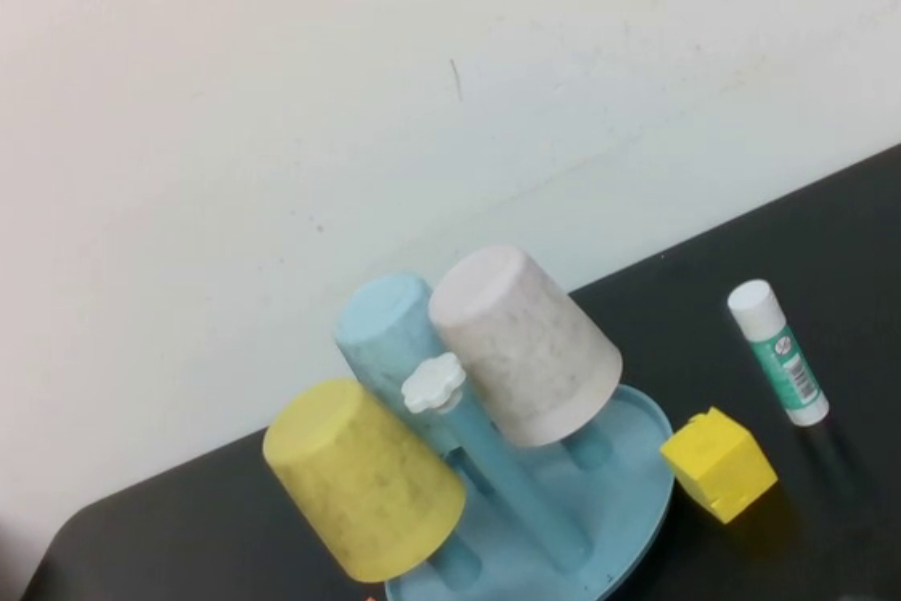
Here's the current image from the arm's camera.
Judging from the image, how far is the yellow cube at pixel (715,458) from the yellow cup at pixel (373,489)?
(A) 0.27 m
(B) 0.14 m
B
The yellow cup length?
(A) 0.03 m
(B) 0.08 m
(C) 0.05 m
(D) 0.13 m
B
Test: the yellow cup width greater than 0.08 m?
(A) Yes
(B) No
B
Any idea how wide the yellow cube is?
(A) 0.04 m
(B) 0.03 m
A
